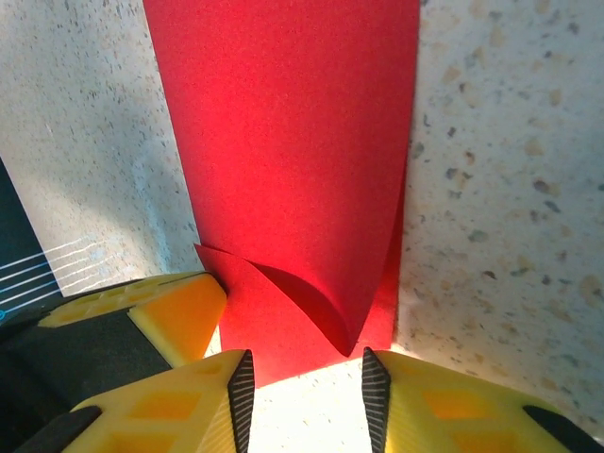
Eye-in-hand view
- point (215, 420) depth (from camera): 6.0 centimeters
- viewer distance to the paper at (293, 142): 9.7 centimeters
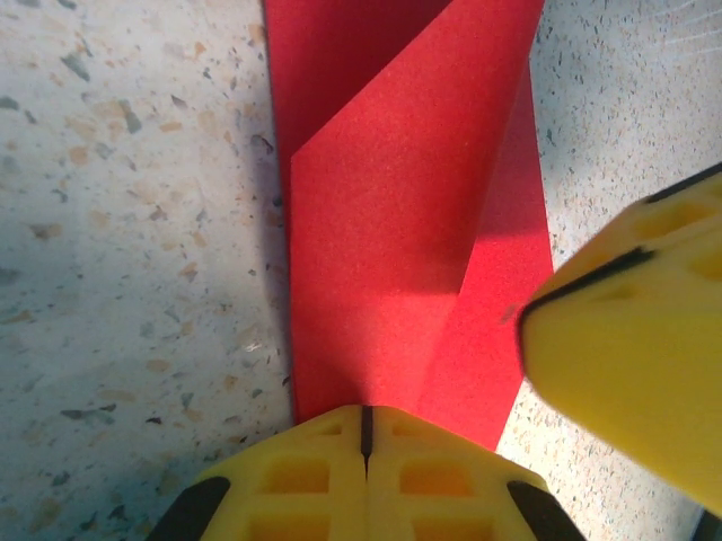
- point (87, 322) depth (from camera): 6.2 centimeters
- viewer distance to the half-folded red paper at (382, 225): 8.5 centimeters
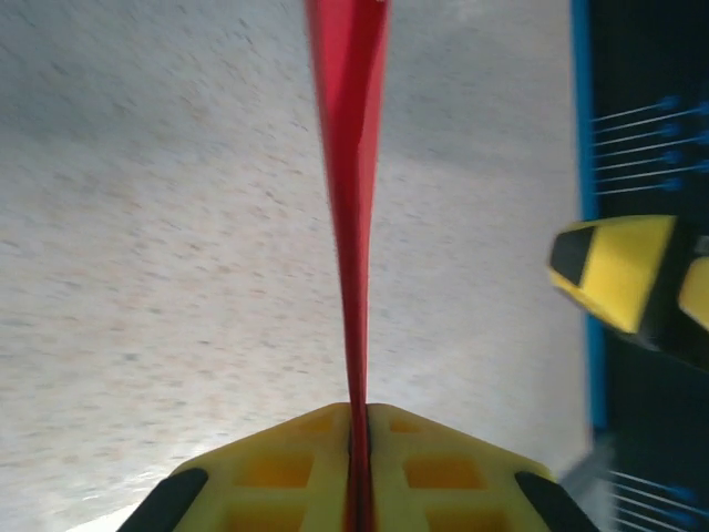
- point (149, 456) depth (from camera): 22.5 centimeters
- viewer distance to point (659, 264): 19.7 centimeters
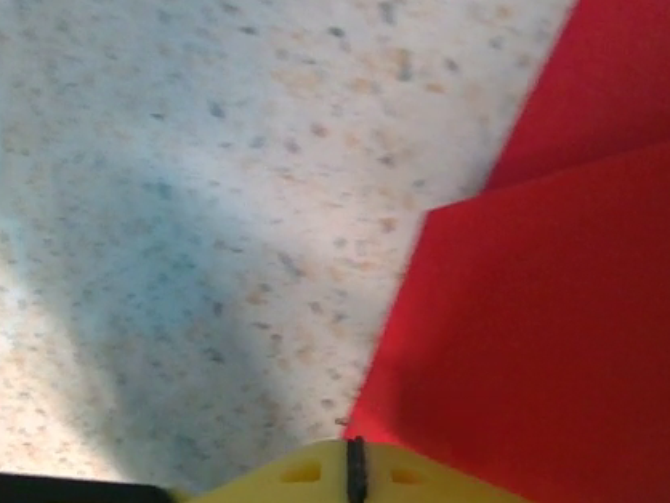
- the overlapping red layers at (637, 333) depth (from camera): 7.7 centimeters
- viewer distance to point (242, 244): 12.7 centimeters
